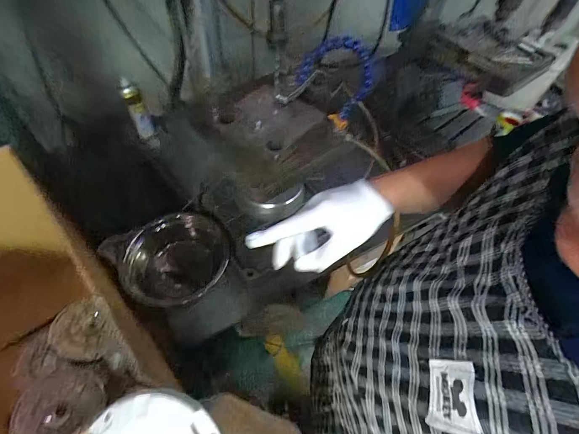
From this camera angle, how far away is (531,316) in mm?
174

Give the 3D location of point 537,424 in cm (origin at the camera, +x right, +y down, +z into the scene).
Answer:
(12.9, 10.8, 15.6)

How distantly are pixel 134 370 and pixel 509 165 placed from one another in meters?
0.69

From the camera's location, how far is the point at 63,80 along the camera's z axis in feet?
2.86

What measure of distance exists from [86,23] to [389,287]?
1037mm

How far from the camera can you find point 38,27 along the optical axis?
2.571 ft

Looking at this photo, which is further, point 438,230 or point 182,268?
point 182,268

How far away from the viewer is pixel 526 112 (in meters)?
1.06

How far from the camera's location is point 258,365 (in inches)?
48.47

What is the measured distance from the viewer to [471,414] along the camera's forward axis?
0.19 meters

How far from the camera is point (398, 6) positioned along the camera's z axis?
1048 millimetres

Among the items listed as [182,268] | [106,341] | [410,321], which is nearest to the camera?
[410,321]

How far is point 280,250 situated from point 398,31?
3.888 ft

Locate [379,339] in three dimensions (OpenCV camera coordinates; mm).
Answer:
(91, 123, 302)

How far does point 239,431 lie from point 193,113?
1042 millimetres

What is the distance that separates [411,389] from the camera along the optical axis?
240 millimetres

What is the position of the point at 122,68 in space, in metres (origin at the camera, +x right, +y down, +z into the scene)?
(-0.524, -0.467, 0.942)

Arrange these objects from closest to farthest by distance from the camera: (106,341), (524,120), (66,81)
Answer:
(106,341)
(66,81)
(524,120)

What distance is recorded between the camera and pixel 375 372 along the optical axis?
29.6 centimetres

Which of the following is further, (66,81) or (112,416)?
(66,81)

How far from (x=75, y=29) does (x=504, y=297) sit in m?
1.16

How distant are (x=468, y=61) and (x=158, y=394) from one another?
3.083 ft

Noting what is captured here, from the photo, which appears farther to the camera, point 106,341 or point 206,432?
point 106,341
